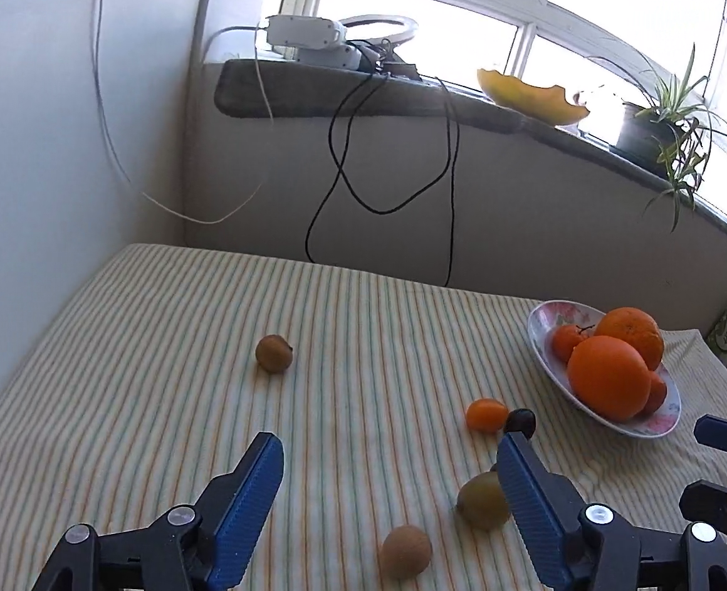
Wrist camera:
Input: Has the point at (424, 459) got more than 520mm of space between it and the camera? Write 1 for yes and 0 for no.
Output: 0
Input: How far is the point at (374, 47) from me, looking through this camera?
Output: ~579mm
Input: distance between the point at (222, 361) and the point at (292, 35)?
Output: ~462mm
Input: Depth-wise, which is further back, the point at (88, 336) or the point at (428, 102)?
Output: the point at (428, 102)
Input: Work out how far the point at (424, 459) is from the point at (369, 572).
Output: ~85mm
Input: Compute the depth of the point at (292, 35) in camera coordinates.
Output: ~455mm
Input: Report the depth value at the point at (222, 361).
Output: ~262mm
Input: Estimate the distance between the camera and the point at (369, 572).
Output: ~156mm
